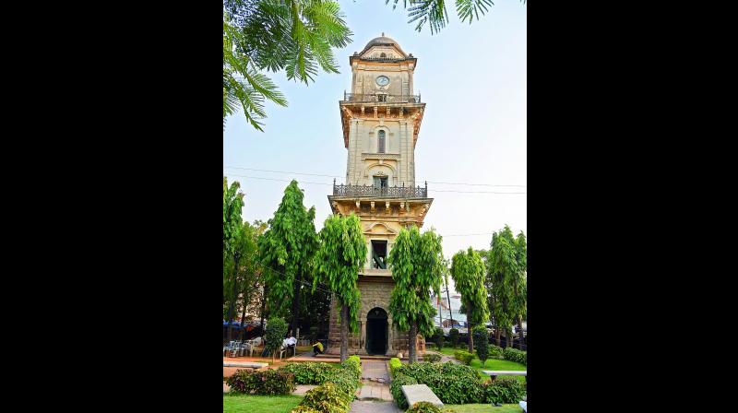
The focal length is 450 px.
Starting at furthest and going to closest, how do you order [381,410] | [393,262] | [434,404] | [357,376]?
[393,262] → [357,376] → [381,410] → [434,404]

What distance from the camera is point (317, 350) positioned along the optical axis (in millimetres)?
20734

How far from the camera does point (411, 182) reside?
21016 millimetres

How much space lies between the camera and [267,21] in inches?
78.0

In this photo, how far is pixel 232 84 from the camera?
2055 mm

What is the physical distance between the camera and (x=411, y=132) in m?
21.7

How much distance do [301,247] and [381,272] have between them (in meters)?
5.24

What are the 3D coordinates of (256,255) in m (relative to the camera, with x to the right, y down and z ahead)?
(-6.00, 2.64, 24.20)

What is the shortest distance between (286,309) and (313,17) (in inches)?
872

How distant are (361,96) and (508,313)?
49.5 feet

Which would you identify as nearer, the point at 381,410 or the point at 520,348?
the point at 381,410

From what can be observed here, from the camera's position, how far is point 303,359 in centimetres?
1947

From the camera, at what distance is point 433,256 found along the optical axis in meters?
18.6

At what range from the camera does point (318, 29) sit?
2.08 meters

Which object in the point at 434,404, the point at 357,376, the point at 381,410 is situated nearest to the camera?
the point at 434,404

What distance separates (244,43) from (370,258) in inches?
752

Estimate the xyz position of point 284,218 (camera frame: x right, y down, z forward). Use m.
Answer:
(-4.35, 0.64, 23.28)

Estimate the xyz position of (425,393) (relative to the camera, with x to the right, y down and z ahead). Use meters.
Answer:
(1.28, 4.20, 10.17)

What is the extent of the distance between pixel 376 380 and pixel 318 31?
14.7m

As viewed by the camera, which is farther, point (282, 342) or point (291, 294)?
point (291, 294)

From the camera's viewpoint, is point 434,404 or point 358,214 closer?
point 434,404

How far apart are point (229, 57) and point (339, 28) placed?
524 millimetres

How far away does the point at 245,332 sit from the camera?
28.6 metres
